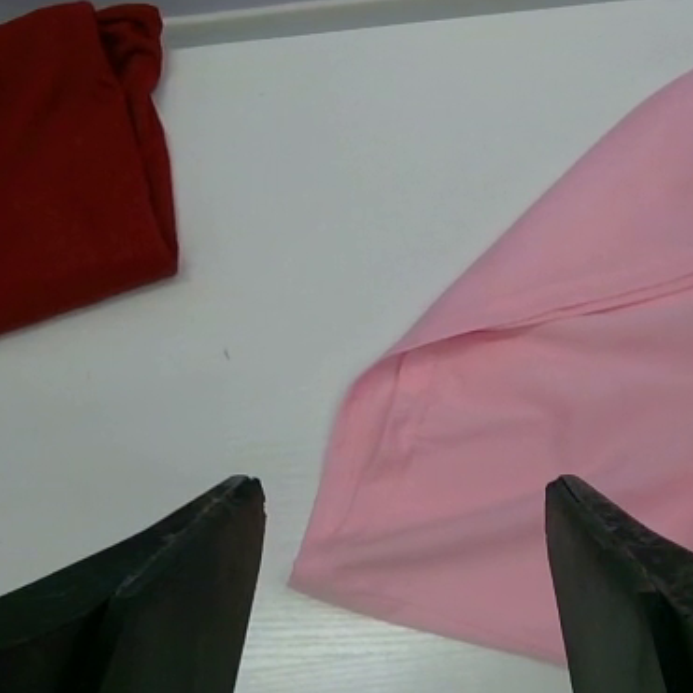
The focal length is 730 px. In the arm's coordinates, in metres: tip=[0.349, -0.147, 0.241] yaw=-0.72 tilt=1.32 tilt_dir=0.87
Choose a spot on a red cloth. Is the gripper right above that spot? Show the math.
Red cloth: pixel (0, 187)
Spot straight below the gripper: (445, 634)
Gap right in the image ≈ -0.263 m
Gap up in the image ≈ 0.255 m
Image right, in the arm's axes = (cos(yaw), sin(yaw)) = (cos(-0.72), sin(-0.72)) = (0.752, -0.659)
Image up, in the arm's axes = (-sin(yaw), cos(yaw)) = (0.659, 0.752)
Move = gap right * image right + gap up * image up = -0.263 * (0.752, -0.659) + 0.255 * (0.659, 0.752) = (-0.030, 0.365) m
Target = tip + move = (0.349, -0.147) + (-0.030, 0.365) = (0.319, 0.218) m
Length of the move = sqrt((-0.030)^2 + 0.365^2) = 0.366 m
Lined up (within 0.02 m)? 0.366 >= 0.02, so no
